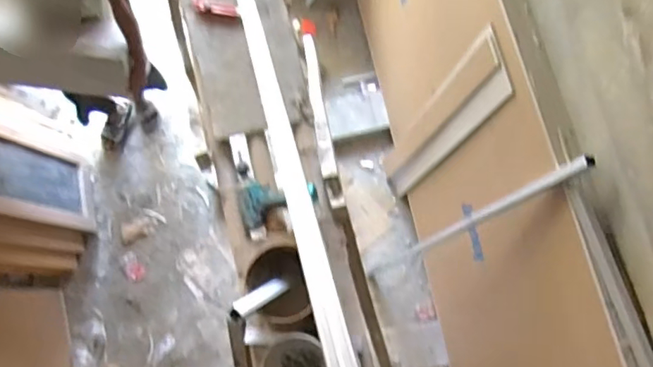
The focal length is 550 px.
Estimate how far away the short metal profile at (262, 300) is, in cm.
122.3
